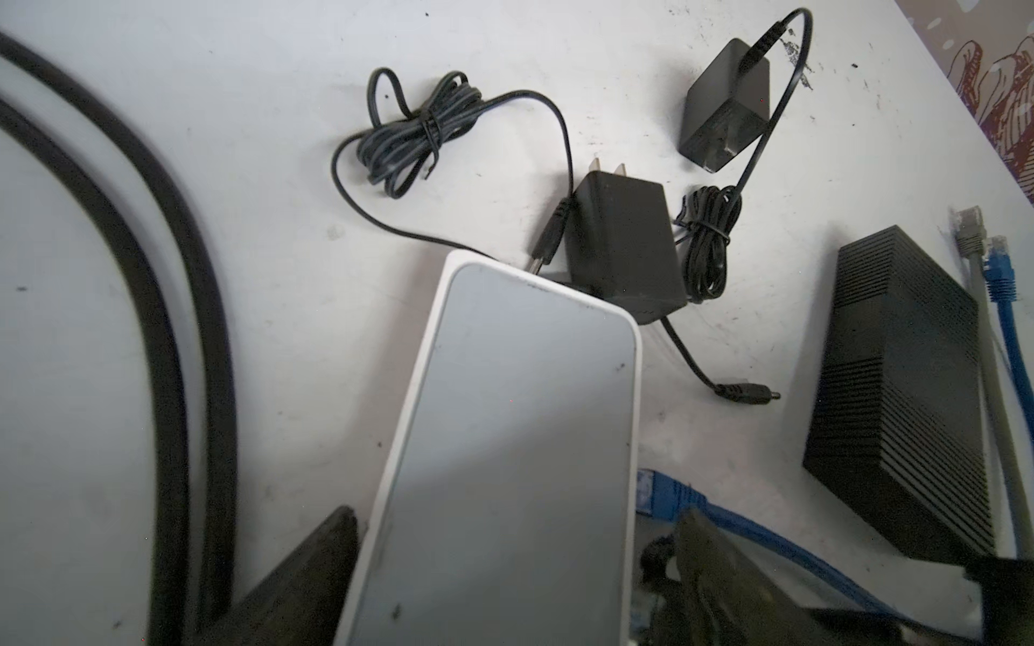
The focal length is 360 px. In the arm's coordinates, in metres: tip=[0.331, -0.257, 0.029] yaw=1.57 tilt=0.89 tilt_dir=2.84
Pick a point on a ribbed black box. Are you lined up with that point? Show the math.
Ribbed black box: at (900, 392)
Spot straight below the gripper: (511, 525)
Gap right in the image ~ 0.173 m
Gap up in the image ~ 0.039 m
Image right, in the arm's axes = (cos(yaw), sin(yaw)) = (cos(1.57), sin(1.57)) = (0.001, 1.000)
Image up, in the arm's axes = (-sin(yaw), cos(yaw)) = (-1.000, 0.001)
Move = gap right * image right + gap up * image up = 0.173 * (0.001, 1.000) + 0.039 * (-1.000, 0.001) = (-0.039, 0.173) m
Goal = tip + move = (0.331, -0.257) + (-0.039, 0.173) = (0.292, -0.084) m
Length of the move = sqrt((-0.039)**2 + 0.173**2) = 0.177 m
Lined up (within 0.02 m)? 0.177 >= 0.02, so no
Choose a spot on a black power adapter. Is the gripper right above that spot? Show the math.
Black power adapter: at (621, 240)
Spot straight below the gripper: (511, 525)
Gap right in the image ~ 0.038 m
Gap up in the image ~ 0.082 m
Image right, in the arm's axes = (cos(yaw), sin(yaw)) = (cos(1.57), sin(1.57)) = (0.001, 1.000)
Image up, in the arm's axes = (-sin(yaw), cos(yaw)) = (-1.000, 0.001)
Move = gap right * image right + gap up * image up = 0.038 * (0.001, 1.000) + 0.082 * (-1.000, 0.001) = (-0.082, 0.038) m
Goal = tip + move = (0.331, -0.257) + (-0.082, 0.038) = (0.249, -0.219) m
Length of the move = sqrt((-0.082)**2 + 0.038**2) = 0.090 m
Lined up (within 0.02 m)? 0.090 >= 0.02, so no
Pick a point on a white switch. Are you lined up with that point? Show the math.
White switch: at (503, 448)
Spot straight below the gripper: (511, 525)
Gap right in the image ~ -0.004 m
Gap up in the image ~ 0.017 m
Image right, in the arm's axes = (cos(yaw), sin(yaw)) = (cos(1.57), sin(1.57)) = (0.001, 1.000)
Image up, in the arm's axes = (-sin(yaw), cos(yaw)) = (-1.000, 0.001)
Move = gap right * image right + gap up * image up = -0.004 * (0.001, 1.000) + 0.017 * (-1.000, 0.001) = (-0.017, -0.004) m
Goal = tip + move = (0.331, -0.257) + (-0.017, -0.004) = (0.314, -0.261) m
Length of the move = sqrt((-0.017)**2 + (-0.004)**2) = 0.017 m
Lined up (within 0.02 m)? 0.017 < 0.02, so yes
